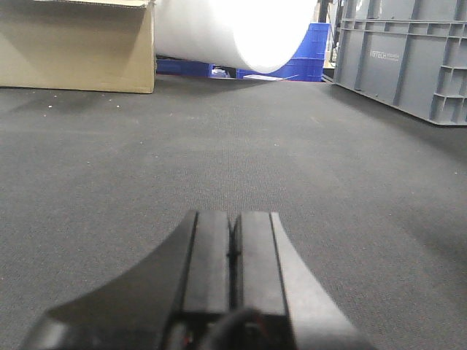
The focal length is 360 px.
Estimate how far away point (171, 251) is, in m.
0.087
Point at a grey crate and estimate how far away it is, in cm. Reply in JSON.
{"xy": [406, 65], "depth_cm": 92.3}
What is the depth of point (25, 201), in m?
0.413
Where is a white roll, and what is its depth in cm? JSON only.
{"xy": [245, 34], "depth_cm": 106.3}
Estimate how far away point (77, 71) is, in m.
0.976
